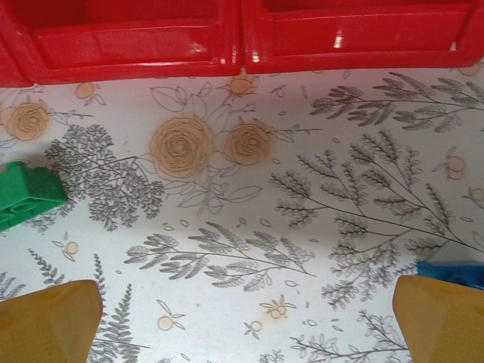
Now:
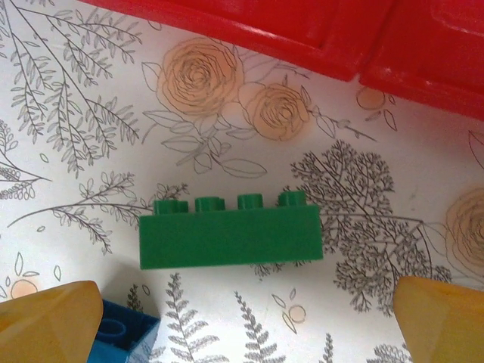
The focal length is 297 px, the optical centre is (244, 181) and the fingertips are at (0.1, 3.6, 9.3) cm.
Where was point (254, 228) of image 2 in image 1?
out of view
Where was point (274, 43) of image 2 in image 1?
out of view
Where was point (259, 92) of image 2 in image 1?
[13, 113]
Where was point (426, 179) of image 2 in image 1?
[131, 128]
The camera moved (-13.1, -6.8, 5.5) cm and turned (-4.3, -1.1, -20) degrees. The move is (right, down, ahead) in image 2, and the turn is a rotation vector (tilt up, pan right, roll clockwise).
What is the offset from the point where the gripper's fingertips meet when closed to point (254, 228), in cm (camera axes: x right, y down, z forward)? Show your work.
Match in image 1: out of view, so can't triangulate
Depth by eye ≈ 10.1 cm
Right of the camera = (x - centre x) * depth / focal length = (254 - 244) * 10.1 / 297 = 0.3 cm
Down from the camera = (y - centre y) * depth / focal length = (228 - 181) * 10.1 / 297 = 1.6 cm
From the fingertips = (right, down, depth) - fingertips = (0.3, 1.6, 10.1) - (0.1, 3.6, 9.3) = (0.2, -2.0, 0.8) cm
Between the fingers? no
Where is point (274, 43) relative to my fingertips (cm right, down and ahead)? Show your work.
Match in image 1: out of view, so can't triangulate
Depth by eye ≈ 10.8 cm
Right of the camera = (x - centre x) * depth / focal length = (274 - 244) * 10.8 / 297 = 1.1 cm
Down from the camera = (y - centre y) * depth / focal length = (43 - 181) * 10.8 / 297 = -5.0 cm
From the fingertips = (right, down, depth) - fingertips = (1.1, -5.0, 10.8) - (0.1, 3.6, 9.3) = (1.0, -8.6, 1.5) cm
Between the fingers? no
